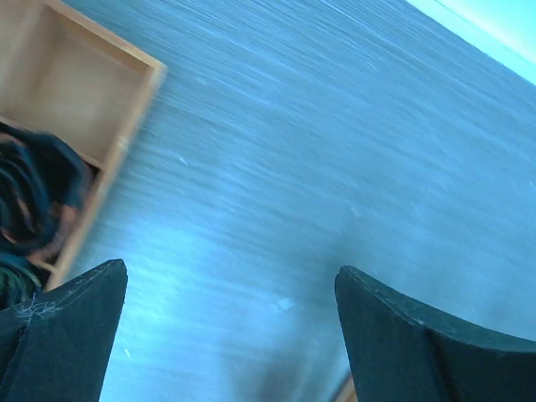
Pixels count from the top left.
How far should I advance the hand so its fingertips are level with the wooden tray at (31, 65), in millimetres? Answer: Around 188 mm.
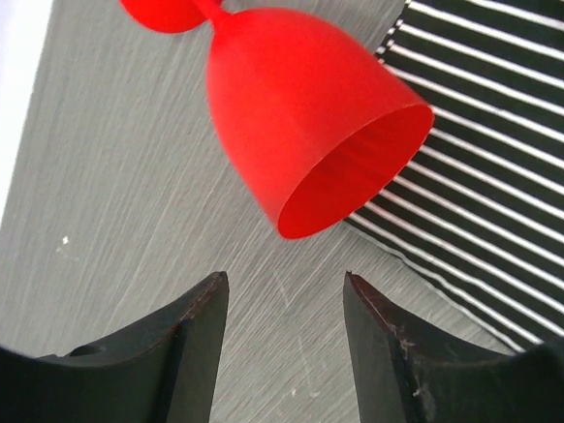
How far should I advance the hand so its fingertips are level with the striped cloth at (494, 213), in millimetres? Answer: Around 42 mm.
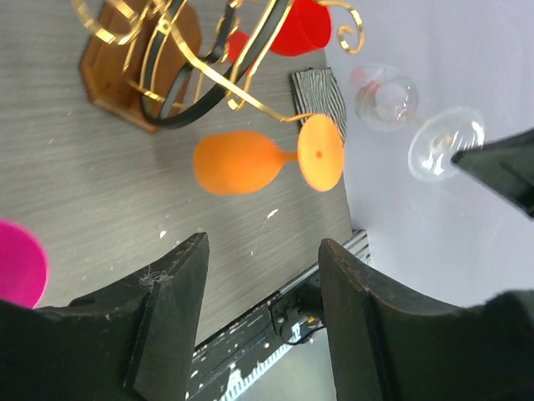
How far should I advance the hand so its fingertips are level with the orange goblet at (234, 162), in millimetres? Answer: Around 186 mm.
